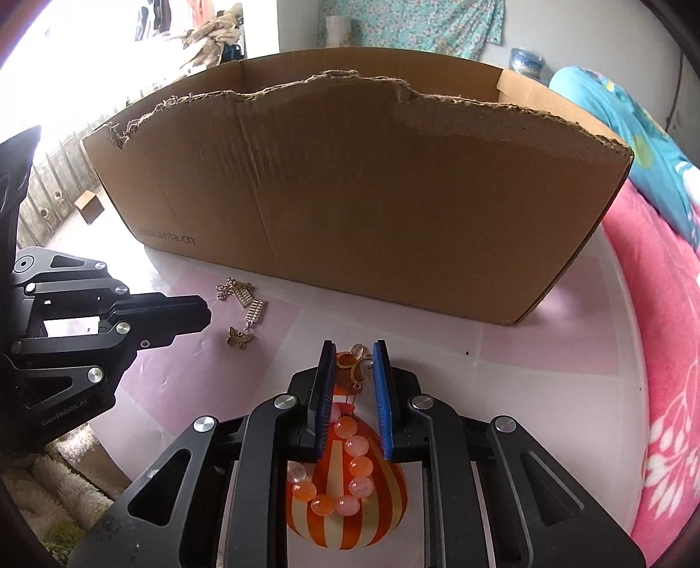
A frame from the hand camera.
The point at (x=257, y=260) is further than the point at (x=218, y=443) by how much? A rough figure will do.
About 8 cm

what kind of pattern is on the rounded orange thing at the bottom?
orange and cream stripes

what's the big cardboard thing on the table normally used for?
packing or storing things

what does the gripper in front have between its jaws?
it has a gold-coloured charm on a beaded piece of jewelry between its jaws.

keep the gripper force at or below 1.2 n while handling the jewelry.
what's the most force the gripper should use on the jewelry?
it should use no more than 1.2 n.

